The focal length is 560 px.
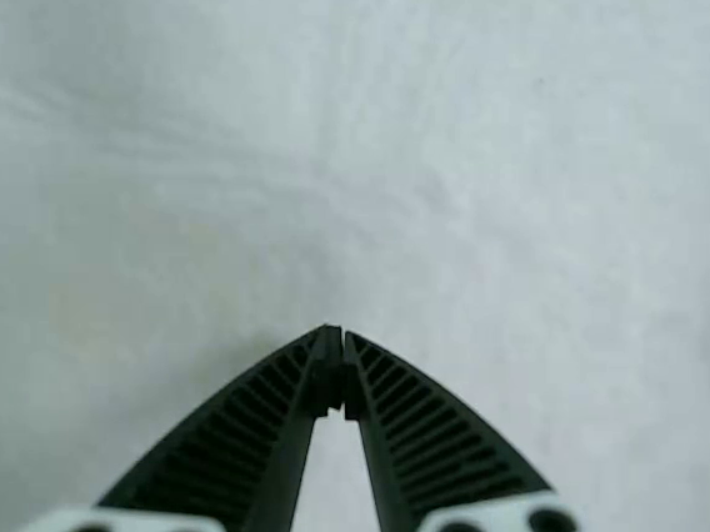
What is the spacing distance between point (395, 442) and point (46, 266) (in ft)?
0.332

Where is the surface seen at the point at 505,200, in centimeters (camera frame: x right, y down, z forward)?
(3.7, -1.6, 13.9)

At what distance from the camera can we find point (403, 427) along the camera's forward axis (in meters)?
0.097

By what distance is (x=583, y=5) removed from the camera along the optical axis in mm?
140

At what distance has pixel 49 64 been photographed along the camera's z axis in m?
0.144

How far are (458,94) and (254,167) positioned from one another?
0.054 metres

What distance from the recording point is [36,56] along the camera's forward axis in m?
0.144

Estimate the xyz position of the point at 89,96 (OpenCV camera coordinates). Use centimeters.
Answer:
(-6.7, -4.2, 14.4)

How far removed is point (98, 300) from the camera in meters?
0.142

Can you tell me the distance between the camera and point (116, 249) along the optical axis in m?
0.142

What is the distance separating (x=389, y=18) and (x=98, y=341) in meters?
0.109

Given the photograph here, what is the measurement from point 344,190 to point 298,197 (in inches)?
0.46

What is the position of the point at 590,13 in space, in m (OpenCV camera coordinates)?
(0.059, -0.063, 0.140)

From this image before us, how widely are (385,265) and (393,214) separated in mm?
13

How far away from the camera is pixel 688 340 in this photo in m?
0.137

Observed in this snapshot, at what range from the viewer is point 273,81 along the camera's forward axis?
0.466ft

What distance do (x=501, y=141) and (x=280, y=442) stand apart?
90mm

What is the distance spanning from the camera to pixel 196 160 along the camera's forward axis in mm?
142

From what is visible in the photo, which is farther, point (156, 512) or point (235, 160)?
point (235, 160)

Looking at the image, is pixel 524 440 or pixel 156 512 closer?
pixel 156 512

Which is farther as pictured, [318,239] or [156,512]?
[318,239]
